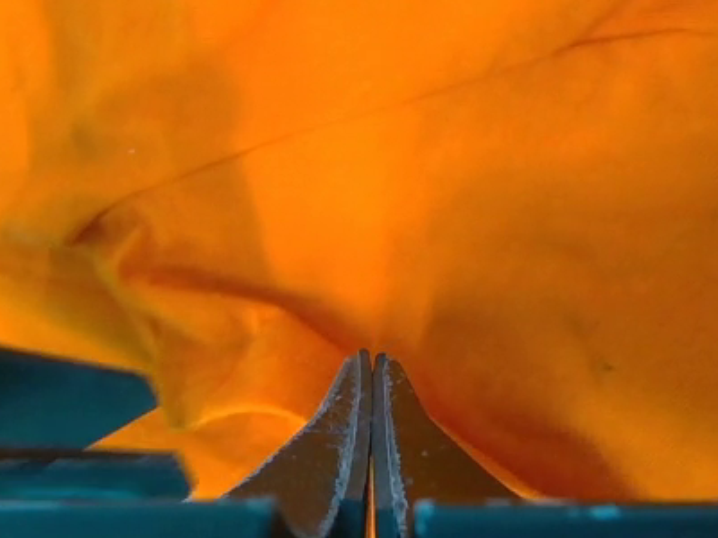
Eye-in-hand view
How far away from the viewer does the orange t-shirt at (568, 133) sit in inches? 4.9
How far away from the viewer does the point at (282, 434) sit in inches? 7.7
How far away from the viewer does the point at (508, 112) sit in inches? 5.1
How far away from the viewer does the point at (38, 138) sit in inches? 8.6
How far away from the viewer does the point at (237, 223) sit in inches? 7.0
